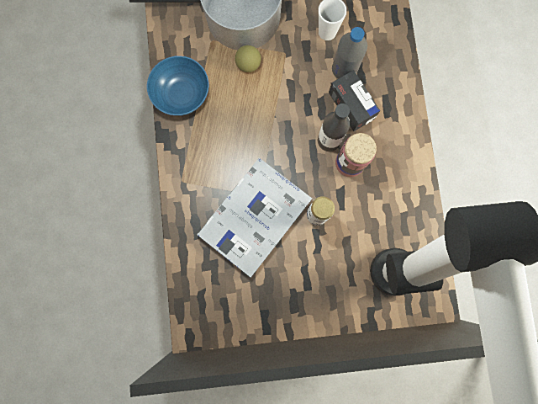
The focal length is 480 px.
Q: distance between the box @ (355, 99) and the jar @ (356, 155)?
0.18m.

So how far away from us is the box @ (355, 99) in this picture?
1.18m.

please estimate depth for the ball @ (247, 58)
1.20m.

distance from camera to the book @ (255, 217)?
1.18m.

